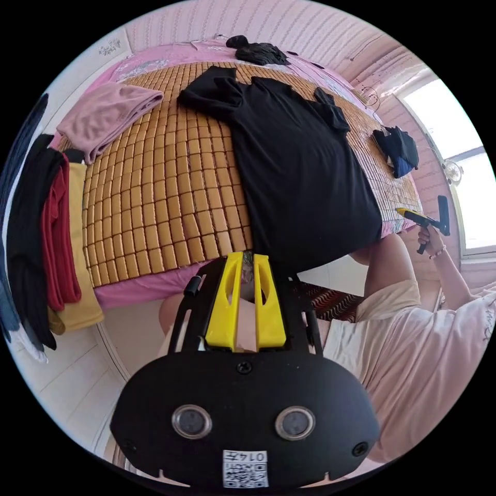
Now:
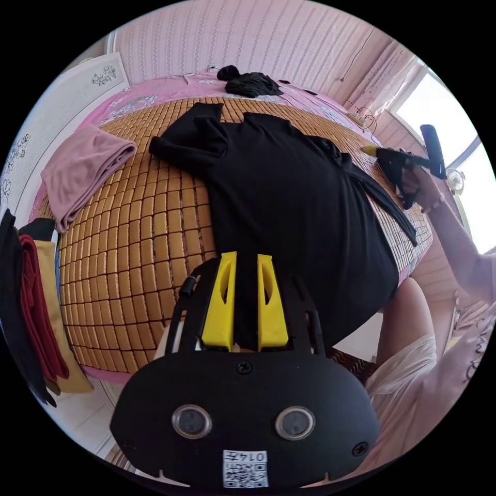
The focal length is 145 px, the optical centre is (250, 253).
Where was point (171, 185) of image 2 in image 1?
[200, 123]
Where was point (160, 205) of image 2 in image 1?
[193, 134]
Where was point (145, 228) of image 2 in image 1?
[180, 149]
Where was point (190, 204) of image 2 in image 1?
[218, 135]
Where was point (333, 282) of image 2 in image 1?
[324, 203]
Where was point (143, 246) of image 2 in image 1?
[179, 161]
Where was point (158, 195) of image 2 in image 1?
[190, 128]
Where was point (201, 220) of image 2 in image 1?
[227, 147]
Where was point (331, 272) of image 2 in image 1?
[322, 196]
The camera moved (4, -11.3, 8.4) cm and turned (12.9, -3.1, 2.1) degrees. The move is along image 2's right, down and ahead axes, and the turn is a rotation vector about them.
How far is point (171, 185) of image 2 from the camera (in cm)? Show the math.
Match in image 1: (200, 123)
Lens distortion: too large to triangulate
Depth by eye ~ 24.5 cm
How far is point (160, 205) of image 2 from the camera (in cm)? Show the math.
Match in image 1: (193, 134)
Lens distortion: too large to triangulate
Depth by eye ~ 22.8 cm
